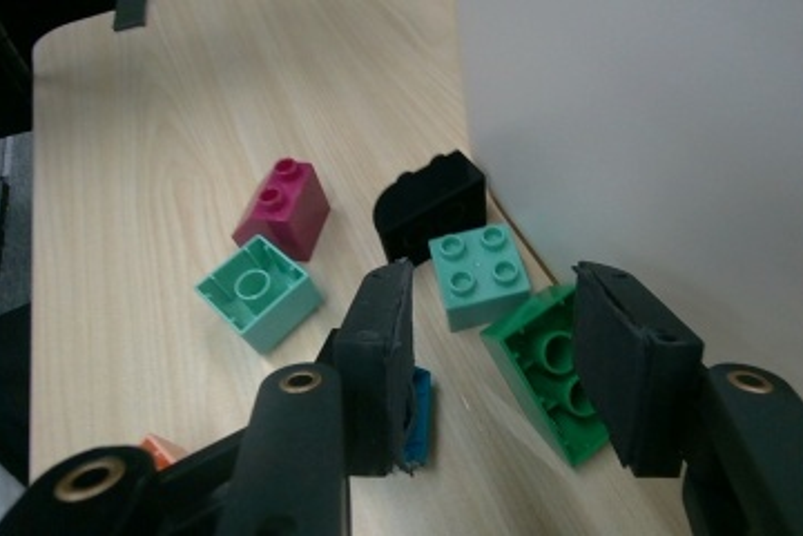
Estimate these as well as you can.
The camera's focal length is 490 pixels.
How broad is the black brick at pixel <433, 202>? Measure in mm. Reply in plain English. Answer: The black brick at pixel <433, 202> measures 28 mm across.
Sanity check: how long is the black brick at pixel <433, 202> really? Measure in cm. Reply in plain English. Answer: The real-world length of the black brick at pixel <433, 202> comes to approximately 4.6 cm.
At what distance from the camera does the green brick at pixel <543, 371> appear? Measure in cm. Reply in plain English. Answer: In this image, the depth of the green brick at pixel <543, 371> is roughly 15.3 cm.
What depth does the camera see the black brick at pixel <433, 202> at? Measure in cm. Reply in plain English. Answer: In this image, the depth of the black brick at pixel <433, 202> is roughly 18.3 cm.
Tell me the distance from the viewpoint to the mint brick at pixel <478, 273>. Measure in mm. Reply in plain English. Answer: The range from the camera to the mint brick at pixel <478, 273> is 178 mm.
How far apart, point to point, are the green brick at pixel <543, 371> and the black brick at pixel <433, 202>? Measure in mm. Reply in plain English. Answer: The real-world distance between the green brick at pixel <543, 371> and the black brick at pixel <433, 202> is approximately 74 mm.
